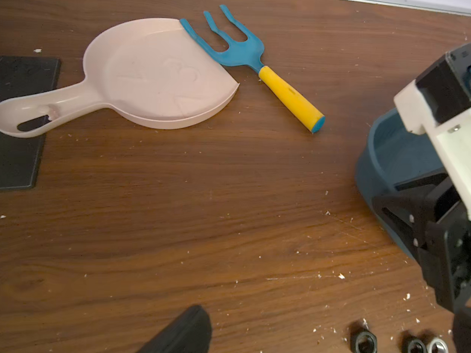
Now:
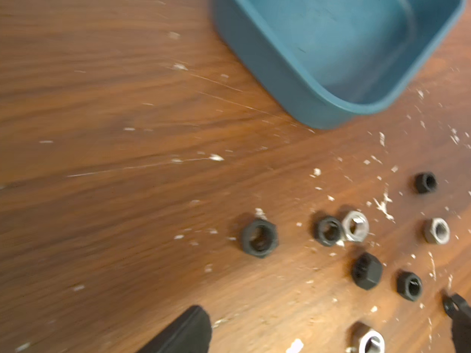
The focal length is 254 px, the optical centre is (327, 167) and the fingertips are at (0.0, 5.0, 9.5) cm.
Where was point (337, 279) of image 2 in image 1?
out of view
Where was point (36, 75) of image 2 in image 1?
[261, 218]
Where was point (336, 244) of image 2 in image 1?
out of view
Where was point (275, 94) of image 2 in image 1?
[388, 230]
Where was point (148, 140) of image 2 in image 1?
[306, 260]
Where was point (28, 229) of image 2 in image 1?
[245, 308]
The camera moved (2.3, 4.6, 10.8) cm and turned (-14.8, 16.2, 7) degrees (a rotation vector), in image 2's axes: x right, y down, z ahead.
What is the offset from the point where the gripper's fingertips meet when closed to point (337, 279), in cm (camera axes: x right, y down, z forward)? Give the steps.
Same point in image 1: out of view, so can't triangulate
Estimated depth ≈ 20.9 cm
Right of the camera ≈ 0.8 cm
Down from the camera ≈ 8.6 cm
From the fingertips = (right, down, depth) − fingertips = (0.8, 8.6, 20.9) − (0.0, 5.0, 9.5) = (0.8, 3.6, 11.4) cm
Is that point where the fingertips would close? no
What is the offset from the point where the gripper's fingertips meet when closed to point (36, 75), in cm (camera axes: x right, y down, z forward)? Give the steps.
Same point in image 1: (261, 218)
Lens distortion: small
With the camera's turn undone = (261, 218) rotated by (14.8, -16.2, -7) degrees = (182, 167)
Parallax in x = 182 − 36 = 146 px
Pixels from centre = 182 − 327 = -145 px
Depth = (focal length × move right − pixels from centre × move ahead) / parallax = (254 × 2.3 − (-145) × 10.8) / 146 = (584.2 − (-1566)) / 146 = 2150.2 / 146 = 14.7 cm
Right of the camera ≈ -16.9 cm
Down from the camera ≈ -5.1 cm
From the fingertips = (right, down, depth) − fingertips = (-16.9, -5.1, 14.7) − (0.0, 5.0, 9.5) = (-16.9, -10.1, 5.2) cm
Is that point where the fingertips would close? no
